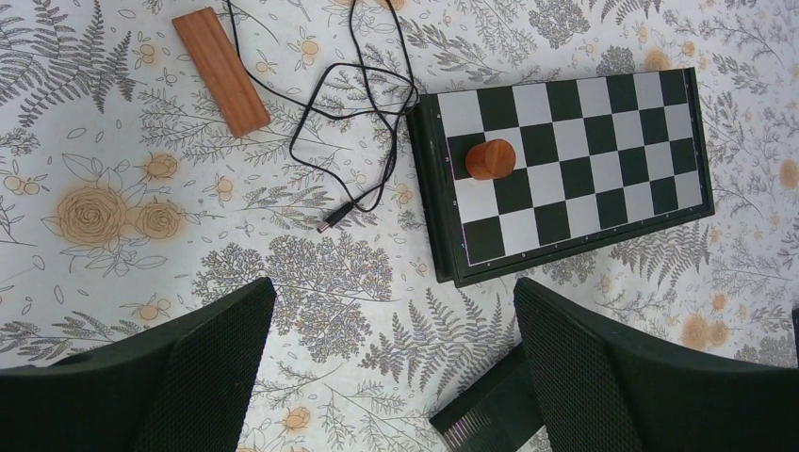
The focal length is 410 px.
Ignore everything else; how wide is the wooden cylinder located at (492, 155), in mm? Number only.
37
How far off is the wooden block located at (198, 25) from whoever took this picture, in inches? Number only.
11.3
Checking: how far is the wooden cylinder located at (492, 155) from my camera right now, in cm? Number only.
30.5
